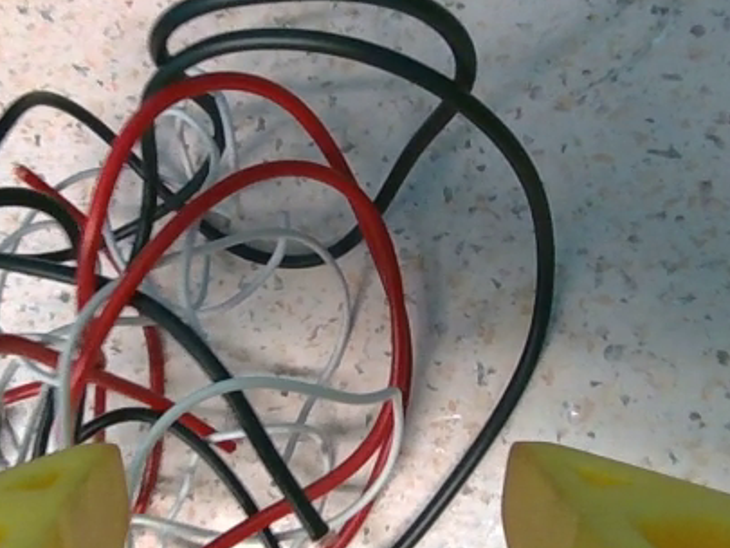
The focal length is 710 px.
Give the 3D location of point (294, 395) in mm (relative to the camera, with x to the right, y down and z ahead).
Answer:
(-17, 28, 167)

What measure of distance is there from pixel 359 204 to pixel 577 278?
0.146ft

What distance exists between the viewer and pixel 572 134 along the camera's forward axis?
0.140 meters

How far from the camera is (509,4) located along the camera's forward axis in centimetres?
14.4

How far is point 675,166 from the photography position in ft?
0.436

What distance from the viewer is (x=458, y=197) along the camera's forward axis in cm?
14.9

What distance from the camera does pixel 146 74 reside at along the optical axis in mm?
184

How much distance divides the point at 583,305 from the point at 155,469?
0.114 metres

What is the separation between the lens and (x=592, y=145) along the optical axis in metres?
0.138

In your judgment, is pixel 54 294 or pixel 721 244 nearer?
pixel 721 244

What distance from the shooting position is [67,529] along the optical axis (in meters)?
0.074

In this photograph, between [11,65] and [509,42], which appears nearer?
[509,42]

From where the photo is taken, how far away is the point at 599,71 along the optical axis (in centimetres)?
13.7

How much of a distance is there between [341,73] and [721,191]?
0.081 meters

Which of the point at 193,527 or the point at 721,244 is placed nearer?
the point at 721,244

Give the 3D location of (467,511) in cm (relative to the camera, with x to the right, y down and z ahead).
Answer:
(2.1, 4.8, 15.1)

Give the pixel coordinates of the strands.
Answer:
[213, 321]

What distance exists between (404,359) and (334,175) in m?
0.041
